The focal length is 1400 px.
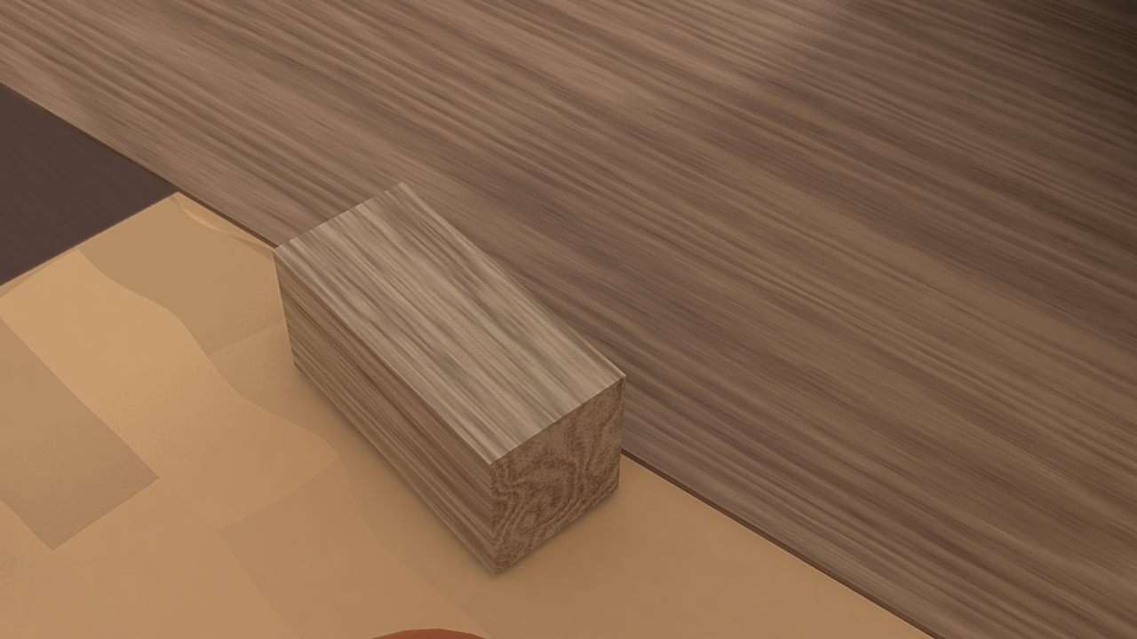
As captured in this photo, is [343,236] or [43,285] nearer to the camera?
[343,236]

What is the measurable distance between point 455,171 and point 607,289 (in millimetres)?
58

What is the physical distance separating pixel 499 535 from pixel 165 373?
0.317 feet

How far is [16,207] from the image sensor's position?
1.459 m

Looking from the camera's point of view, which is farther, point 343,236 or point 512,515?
point 343,236

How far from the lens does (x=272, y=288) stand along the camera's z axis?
1.112 feet

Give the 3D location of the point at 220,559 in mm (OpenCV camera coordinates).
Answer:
(-71, 49, 286)

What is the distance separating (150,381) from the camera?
1.044ft

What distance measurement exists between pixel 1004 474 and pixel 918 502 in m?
0.021

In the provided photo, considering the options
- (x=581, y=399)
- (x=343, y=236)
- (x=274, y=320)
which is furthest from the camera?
(x=274, y=320)

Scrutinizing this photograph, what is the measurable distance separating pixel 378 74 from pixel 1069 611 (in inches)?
9.09

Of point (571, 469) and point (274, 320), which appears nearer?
point (571, 469)

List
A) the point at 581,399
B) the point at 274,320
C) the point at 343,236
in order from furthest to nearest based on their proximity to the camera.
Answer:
1. the point at 274,320
2. the point at 343,236
3. the point at 581,399

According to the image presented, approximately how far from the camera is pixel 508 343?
0.275 meters

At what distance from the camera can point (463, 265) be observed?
0.290 m

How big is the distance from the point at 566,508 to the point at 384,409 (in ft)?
0.139

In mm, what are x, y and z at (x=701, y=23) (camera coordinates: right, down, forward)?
(39, -88, 413)

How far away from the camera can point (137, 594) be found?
0.280m

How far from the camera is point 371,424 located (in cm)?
29.6

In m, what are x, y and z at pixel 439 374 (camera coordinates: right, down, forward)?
(-0.025, 0.011, 0.269)

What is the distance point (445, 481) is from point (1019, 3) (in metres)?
0.252

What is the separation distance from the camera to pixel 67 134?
154.1 centimetres

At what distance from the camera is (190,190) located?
1.180 feet
